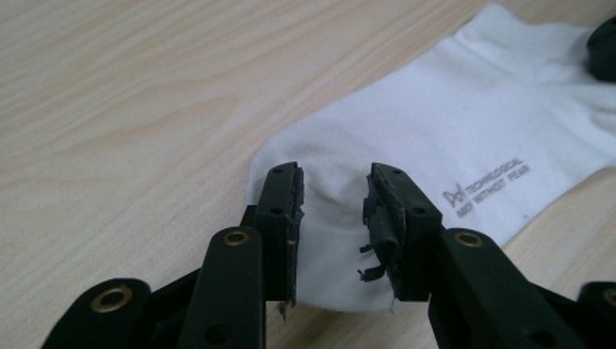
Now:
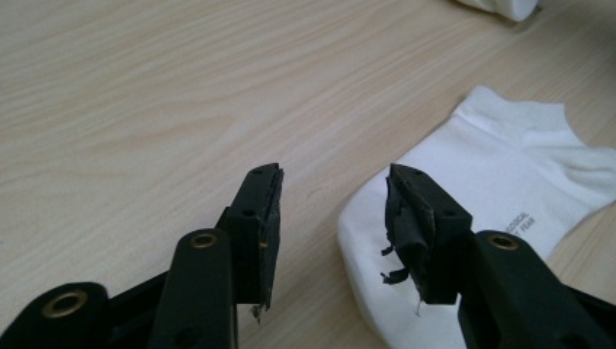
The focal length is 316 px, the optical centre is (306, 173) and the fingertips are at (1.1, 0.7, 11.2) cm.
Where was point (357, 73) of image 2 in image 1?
[387, 29]
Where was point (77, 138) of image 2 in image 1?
[56, 137]
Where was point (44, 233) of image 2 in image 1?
[22, 257]
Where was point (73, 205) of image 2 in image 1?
[55, 220]
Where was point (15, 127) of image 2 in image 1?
out of view
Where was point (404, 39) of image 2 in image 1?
out of view
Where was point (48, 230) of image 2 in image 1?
[27, 253]
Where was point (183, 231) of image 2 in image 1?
[185, 246]
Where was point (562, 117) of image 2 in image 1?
out of view
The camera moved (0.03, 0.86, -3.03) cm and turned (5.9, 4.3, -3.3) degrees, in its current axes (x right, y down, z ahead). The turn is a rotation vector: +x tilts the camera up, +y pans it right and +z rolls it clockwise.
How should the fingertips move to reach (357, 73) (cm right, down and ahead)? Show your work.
Same point in image 1: (387, 29)
Lens distortion: small
Corrected for the turn = (387, 29) rotated by (-5.9, -4.3, 3.3) degrees = (366, 73)
Shift in x = 366 - 357 = 9 px, too small to triangulate
Depth by eye: about 19.7 cm
Right of the camera = (x - centre x) * depth / focal length = (357 - 306) * 19.7 / 316 = 3.2 cm
Down from the camera = (y - centre y) * depth / focal length = (73 - 173) * 19.7 / 316 = -6.2 cm
Offset = (right, down, depth) - fingertips = (3.2, -6.2, 19.7) - (1.1, 0.7, 11.2) = (2.1, -6.9, 8.5) cm
Between the fingers? no
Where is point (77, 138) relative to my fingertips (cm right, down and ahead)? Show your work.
Same point in image 1: (56, 137)
Lens distortion: small
Corrected for the turn = (56, 137) rotated by (-5.9, -4.3, 3.3) degrees = (19, 153)
Shift in x = 19 - 77 = -58 px
Pixels from centre = 19 - 306 = -287 px
Depth = (focal length * move right - pixels from centre * move ahead) / shift = (316 * 0.03 - (-287) * (-3.03)) / (-58) = (9.48 - 869.61) / (-58) = -860.13 / (-58) = 14.8 cm
Right of the camera: about -10.9 cm
Down from the camera: about -1.7 cm
Offset = (right, down, depth) - fingertips = (-10.9, -1.7, 14.8) - (1.1, 0.7, 11.2) = (-12.0, -2.4, 3.6) cm
Between the fingers? no
